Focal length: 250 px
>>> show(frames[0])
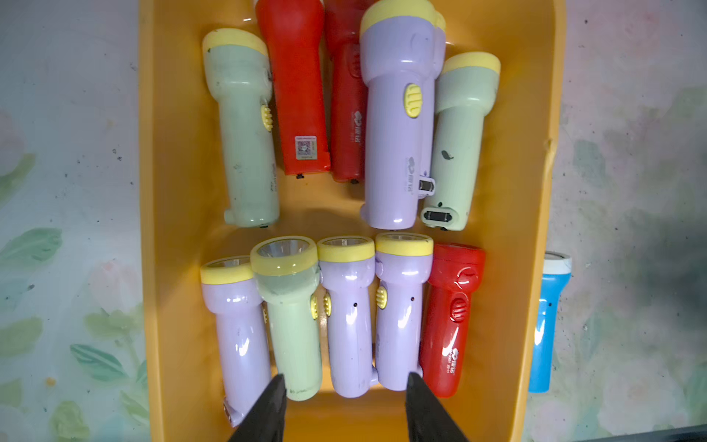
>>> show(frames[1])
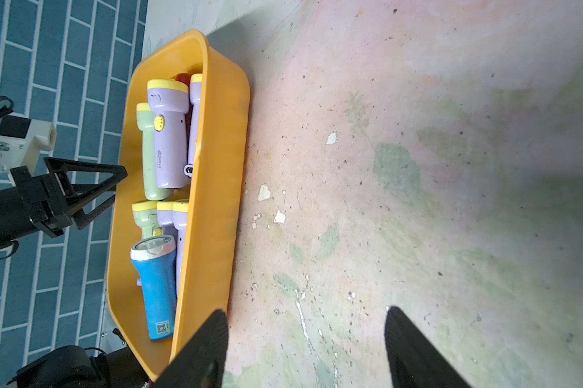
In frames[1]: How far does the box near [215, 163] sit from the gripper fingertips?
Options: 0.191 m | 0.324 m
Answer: 0.191 m
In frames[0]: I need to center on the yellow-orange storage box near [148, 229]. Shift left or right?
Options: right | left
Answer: left
